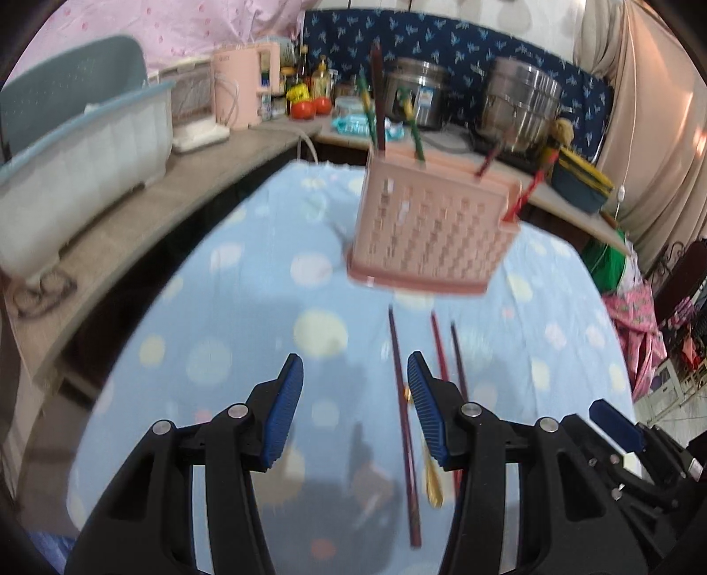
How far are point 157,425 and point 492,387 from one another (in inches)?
10.92

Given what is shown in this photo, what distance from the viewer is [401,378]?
23.9 centimetres

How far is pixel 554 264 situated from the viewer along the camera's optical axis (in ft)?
1.37

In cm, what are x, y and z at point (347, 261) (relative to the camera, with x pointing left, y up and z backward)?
(0.8, 3.1, -33.2)

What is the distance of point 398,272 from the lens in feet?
0.99

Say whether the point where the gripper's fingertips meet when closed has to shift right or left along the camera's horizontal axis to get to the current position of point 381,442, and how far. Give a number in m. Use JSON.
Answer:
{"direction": "right", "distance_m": 0.023}

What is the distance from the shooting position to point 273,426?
7.4 centimetres

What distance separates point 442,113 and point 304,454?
3.498ft

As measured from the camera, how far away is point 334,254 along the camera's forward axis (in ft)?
1.11

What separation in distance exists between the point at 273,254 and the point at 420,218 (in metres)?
0.18

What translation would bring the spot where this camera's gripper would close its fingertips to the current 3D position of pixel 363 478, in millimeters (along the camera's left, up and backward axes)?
(-8, -115, -44)

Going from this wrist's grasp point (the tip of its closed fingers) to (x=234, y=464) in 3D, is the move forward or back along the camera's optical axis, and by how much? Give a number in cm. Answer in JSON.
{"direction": "back", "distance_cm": 7.7}

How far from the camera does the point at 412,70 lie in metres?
0.69

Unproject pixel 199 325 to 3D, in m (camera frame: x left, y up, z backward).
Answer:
(0.159, -0.039, -0.244)

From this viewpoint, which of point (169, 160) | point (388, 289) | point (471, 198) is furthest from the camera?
point (169, 160)

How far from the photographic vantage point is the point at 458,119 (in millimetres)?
1011

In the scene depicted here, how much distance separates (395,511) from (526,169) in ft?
3.16

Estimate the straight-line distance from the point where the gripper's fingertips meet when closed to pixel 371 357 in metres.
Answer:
0.13

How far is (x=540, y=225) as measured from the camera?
0.72 m

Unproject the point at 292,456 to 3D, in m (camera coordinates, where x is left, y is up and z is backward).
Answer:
(0.048, -0.133, -0.180)

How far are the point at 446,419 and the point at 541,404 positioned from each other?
250 millimetres

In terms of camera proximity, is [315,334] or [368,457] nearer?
[368,457]

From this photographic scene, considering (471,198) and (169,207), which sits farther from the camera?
(169,207)

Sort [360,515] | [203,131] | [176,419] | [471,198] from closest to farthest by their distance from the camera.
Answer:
[360,515] → [176,419] → [471,198] → [203,131]

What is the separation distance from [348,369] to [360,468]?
9.0cm

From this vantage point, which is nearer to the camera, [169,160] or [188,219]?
[188,219]

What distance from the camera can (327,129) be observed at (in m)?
0.70
